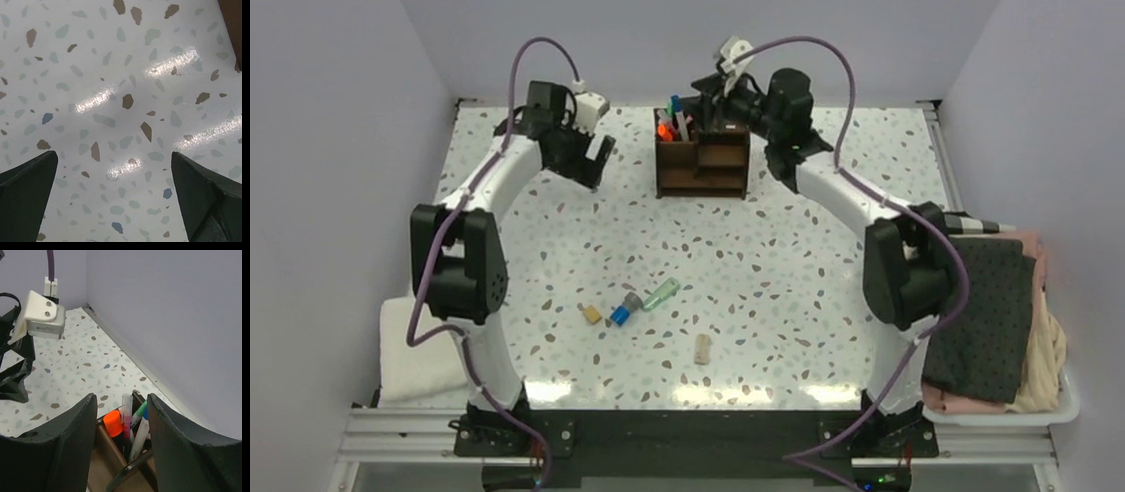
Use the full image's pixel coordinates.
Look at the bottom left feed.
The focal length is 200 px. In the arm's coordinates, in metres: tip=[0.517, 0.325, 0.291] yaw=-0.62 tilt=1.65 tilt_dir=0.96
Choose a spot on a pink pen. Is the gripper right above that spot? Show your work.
Pink pen: pixel (126, 417)
Spot straight below the gripper: (105, 485)
Error right in the picture ≈ 0.022 m
Error up in the picture ≈ 0.061 m
Picture right, in the arm's axes = (cos(yaw), sin(yaw)) = (cos(-0.62), sin(-0.62)) = (0.814, -0.581)
Picture up, in the arm's axes = (-sin(yaw), cos(yaw)) = (0.581, 0.814)
Move = error right · picture right + error up · picture up = 0.022 · (0.814, -0.581) + 0.061 · (0.581, 0.814) = (0.053, 0.037) m
New position = tip + move = (0.517, 0.325) + (0.053, 0.037) = (0.570, 0.362) m
Length of the move = √(0.053² + 0.037²) = 0.065 m
Lined up (within 0.02 m)? 0.065 ≥ 0.02, so no
